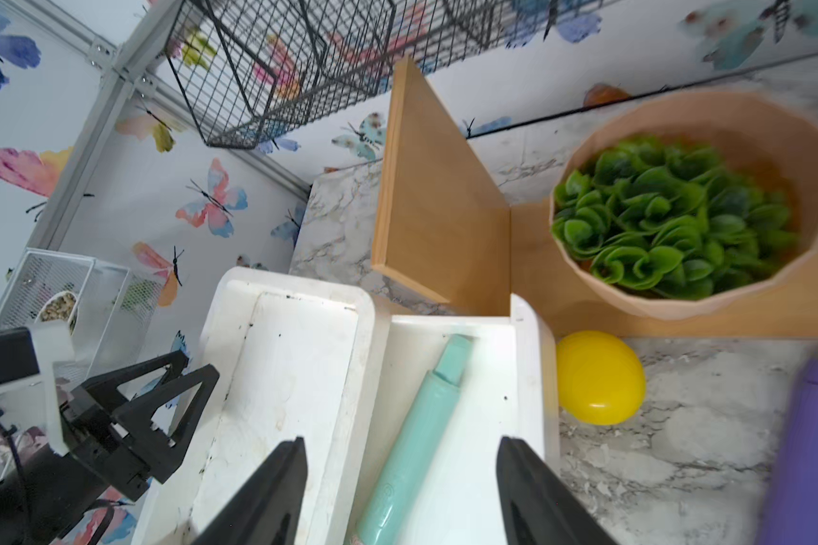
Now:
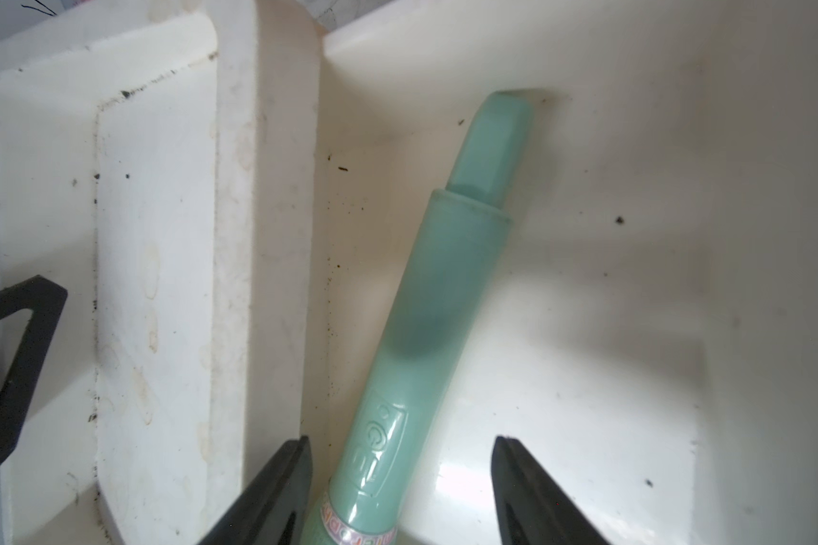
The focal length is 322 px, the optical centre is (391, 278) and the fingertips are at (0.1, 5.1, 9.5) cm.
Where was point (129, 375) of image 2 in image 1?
[252, 442]
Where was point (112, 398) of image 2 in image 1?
[228, 457]
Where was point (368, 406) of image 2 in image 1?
[385, 474]
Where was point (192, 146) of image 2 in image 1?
[329, 338]
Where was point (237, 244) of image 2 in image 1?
[354, 390]
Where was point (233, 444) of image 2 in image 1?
[336, 474]
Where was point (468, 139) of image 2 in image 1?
[445, 354]
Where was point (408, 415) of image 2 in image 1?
[405, 484]
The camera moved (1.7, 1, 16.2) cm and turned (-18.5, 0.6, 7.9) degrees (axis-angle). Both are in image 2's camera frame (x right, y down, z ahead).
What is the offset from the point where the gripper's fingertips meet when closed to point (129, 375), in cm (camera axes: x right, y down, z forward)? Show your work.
Match in image 1: (252, 442)
Lens distortion: small
Without the rotation = (252, 442) rotated by (18.5, -0.6, -7.9) degrees = (278, 342)
Disparity in x = 278 − 129 = 149 px
Pixels from centre = 278 − 391 = -113 px
Depth = (focal length × move right − pixels from centre × move ahead) ÷ disparity = (322 × 1.7 − (-113) × 16.2) ÷ 149 = (547.4 − (-1830.6)) ÷ 149 = 2378 ÷ 149 = 16.0 cm
Right of the camera ≈ -13.1 cm
Down from the camera ≈ 4.5 cm
From the fingertips = (right, down, depth) − fingertips = (-13.1, 4.5, 16.0) − (0.1, 5.1, 9.5) = (-13.2, -0.6, 6.5) cm
Between the fingers? no
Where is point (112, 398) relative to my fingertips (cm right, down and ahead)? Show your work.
Match in image 1: (228, 457)
Lens distortion: small
Without the rotation = (228, 457) rotated by (18.5, -0.6, -7.9) degrees = (260, 357)
Disparity in x = 260 − 112 = 148 px
Pixels from centre = 260 − 391 = -131 px
Depth = (focal length × move right − pixels from centre × move ahead) ÷ disparity = (322 × 1.7 − (-131) × 16.2) ÷ 148 = (547.4 − (-2122.2)) ÷ 148 = 2669.6 ÷ 148 = 18.0 cm
Right of the camera ≈ -15.7 cm
Down from the camera ≈ 6.3 cm
From the fingertips = (right, down, depth) − fingertips = (-15.7, 6.3, 18.0) − (0.1, 5.1, 9.5) = (-15.8, 1.2, 8.5) cm
Between the fingers? no
